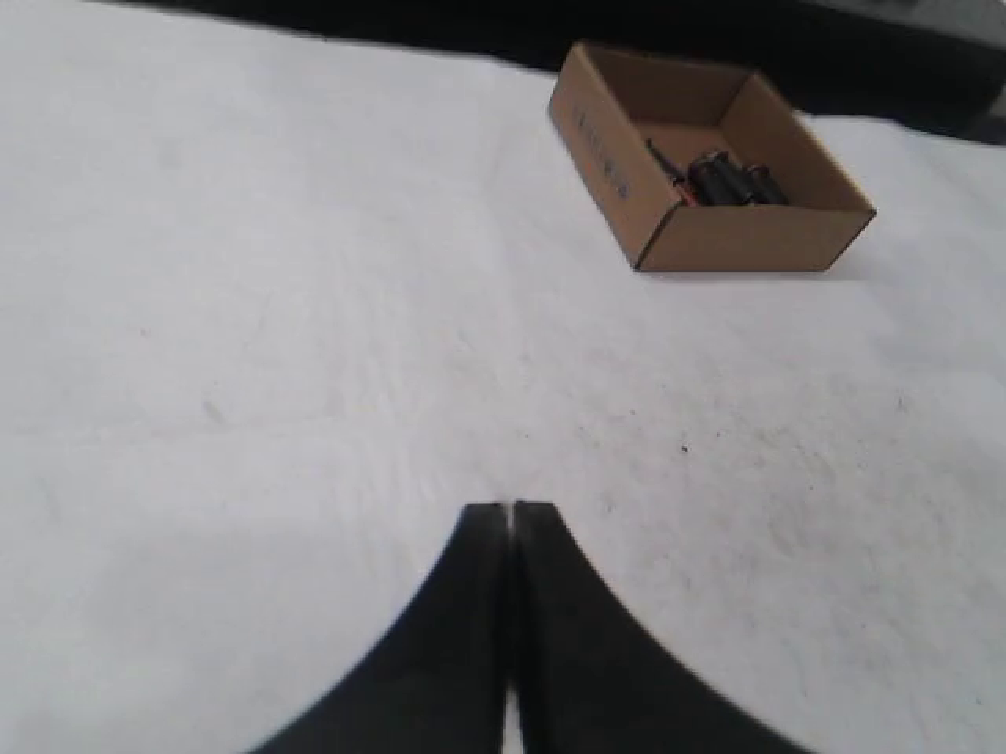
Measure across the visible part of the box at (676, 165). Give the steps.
Physical size ≈ 17.8 cm
Edges: (569, 149), (863, 195)
Apparent size = √((863 - 569)² + (195 - 149)²) = 298 px
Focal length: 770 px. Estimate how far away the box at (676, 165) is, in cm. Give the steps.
Distance = focal length × physical size / apparent size = 770 × 17.8 / 298 = 46.0 cm
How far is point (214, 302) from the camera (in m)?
0.305
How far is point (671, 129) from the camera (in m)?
0.549
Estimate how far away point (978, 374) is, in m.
0.458
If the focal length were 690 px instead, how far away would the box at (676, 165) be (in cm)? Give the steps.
Distance = focal length × physical size / apparent size = 690 × 17.8 / 298 = 41.2 cm
